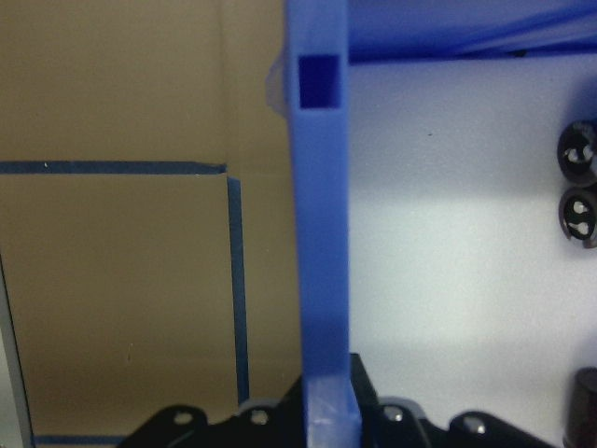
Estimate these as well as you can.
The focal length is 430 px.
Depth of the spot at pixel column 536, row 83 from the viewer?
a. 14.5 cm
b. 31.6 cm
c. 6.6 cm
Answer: b. 31.6 cm
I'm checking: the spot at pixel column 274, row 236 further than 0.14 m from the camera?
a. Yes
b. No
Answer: a. Yes
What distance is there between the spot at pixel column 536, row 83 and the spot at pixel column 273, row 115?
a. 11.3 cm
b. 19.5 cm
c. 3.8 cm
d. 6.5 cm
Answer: b. 19.5 cm
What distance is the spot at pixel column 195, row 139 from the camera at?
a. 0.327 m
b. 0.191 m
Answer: a. 0.327 m
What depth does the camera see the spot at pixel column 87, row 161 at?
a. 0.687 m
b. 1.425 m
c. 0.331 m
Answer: c. 0.331 m
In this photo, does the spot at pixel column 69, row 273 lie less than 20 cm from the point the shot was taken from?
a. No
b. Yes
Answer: a. No
